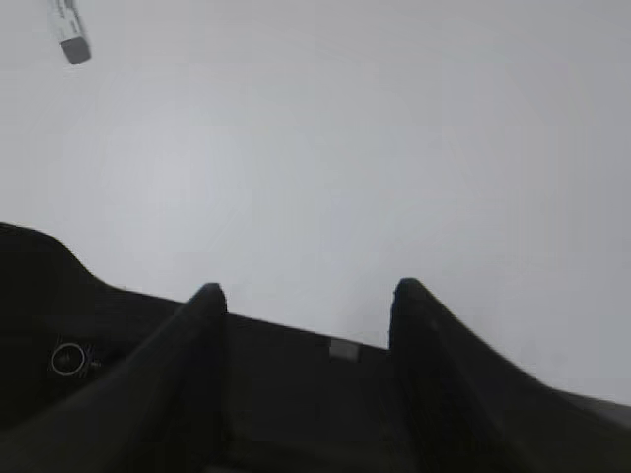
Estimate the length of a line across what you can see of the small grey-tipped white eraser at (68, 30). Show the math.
Actual span: about 1.8 cm
Opposite edges: (56, 34), (82, 26)
Span in pixels = sqrt((82 - 56)^2 + (34 - 26)^2) = 27 px
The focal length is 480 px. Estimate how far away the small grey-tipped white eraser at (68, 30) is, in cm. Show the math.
Distance from the camera = focal length * actual span / span in pixels = 480 * 1.8 / 27 = 32.0 cm
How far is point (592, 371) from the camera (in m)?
0.319
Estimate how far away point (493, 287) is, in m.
0.326
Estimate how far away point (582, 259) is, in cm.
33.7
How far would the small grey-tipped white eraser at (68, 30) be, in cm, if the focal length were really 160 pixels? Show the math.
Distance from the camera = focal length * actual span / span in pixels = 160 * 1.8 / 27 = 10.7 cm
